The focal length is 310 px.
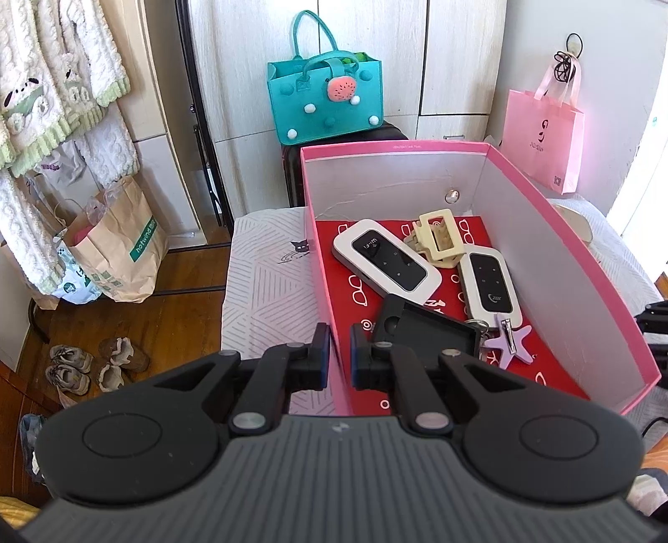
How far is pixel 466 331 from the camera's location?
0.235m

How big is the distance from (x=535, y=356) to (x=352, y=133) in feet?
2.496

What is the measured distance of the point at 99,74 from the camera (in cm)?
54.7

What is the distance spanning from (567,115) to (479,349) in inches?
32.60

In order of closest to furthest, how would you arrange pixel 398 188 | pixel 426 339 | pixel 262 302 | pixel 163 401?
pixel 163 401
pixel 426 339
pixel 262 302
pixel 398 188

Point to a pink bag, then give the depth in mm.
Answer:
(542, 138), 777 mm

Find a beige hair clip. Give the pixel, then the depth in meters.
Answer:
[438,240], 0.306 meters

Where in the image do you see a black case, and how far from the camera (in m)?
(423, 332), 0.228 m

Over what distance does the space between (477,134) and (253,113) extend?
2.948 ft

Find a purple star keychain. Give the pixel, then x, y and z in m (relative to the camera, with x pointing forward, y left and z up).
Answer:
[511, 340], at (0.233, -0.150, -0.071)

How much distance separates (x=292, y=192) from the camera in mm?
889

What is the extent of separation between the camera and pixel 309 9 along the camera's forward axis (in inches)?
26.39

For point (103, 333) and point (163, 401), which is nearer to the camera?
point (163, 401)

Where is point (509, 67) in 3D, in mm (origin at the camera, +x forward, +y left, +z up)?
(901, -661, 734)

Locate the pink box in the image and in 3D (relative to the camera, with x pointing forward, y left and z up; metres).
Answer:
(562, 234), at (0.212, -0.189, 0.020)

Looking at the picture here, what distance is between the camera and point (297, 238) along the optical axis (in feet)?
1.122

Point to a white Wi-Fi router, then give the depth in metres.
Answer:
[386,261], 0.274 metres

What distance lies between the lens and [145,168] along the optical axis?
962 millimetres

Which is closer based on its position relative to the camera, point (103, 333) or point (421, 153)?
point (421, 153)

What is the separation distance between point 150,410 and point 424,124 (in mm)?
1190

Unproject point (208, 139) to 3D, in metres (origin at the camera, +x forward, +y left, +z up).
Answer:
(0.883, 0.410, 0.377)

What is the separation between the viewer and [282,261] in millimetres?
318

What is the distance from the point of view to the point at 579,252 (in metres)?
0.195
